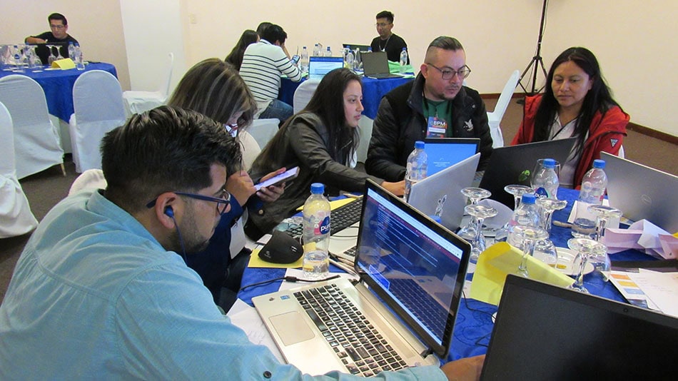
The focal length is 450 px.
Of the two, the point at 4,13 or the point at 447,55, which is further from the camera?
the point at 4,13

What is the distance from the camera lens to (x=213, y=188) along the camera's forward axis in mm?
983

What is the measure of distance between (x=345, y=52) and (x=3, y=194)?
408 cm

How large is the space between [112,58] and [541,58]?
7.23 m

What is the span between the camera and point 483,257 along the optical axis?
4.12 ft

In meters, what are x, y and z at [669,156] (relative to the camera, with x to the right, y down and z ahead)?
(3.95, -0.41, 5.38)

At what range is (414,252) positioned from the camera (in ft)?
3.72

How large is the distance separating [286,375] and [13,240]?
308 cm

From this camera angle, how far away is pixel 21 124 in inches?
151

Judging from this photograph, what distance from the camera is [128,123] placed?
3.15ft

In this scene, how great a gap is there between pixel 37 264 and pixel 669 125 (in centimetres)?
710

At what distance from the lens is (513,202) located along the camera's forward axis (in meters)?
1.87

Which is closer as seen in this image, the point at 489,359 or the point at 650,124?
the point at 489,359

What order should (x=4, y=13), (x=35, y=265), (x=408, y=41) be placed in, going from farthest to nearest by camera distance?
(x=408, y=41) > (x=4, y=13) > (x=35, y=265)

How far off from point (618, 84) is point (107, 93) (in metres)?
6.71

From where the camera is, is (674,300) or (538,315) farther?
(674,300)

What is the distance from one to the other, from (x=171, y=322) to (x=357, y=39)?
7.42 meters

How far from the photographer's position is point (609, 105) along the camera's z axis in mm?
2461

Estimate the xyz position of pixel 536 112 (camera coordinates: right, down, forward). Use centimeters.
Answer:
(118, -47, 268)

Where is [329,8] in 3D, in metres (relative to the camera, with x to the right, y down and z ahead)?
(-0.16, -2.94, 7.27)

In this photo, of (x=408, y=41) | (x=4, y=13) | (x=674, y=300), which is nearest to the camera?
(x=674, y=300)

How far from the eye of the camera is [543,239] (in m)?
1.34

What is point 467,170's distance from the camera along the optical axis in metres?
1.62
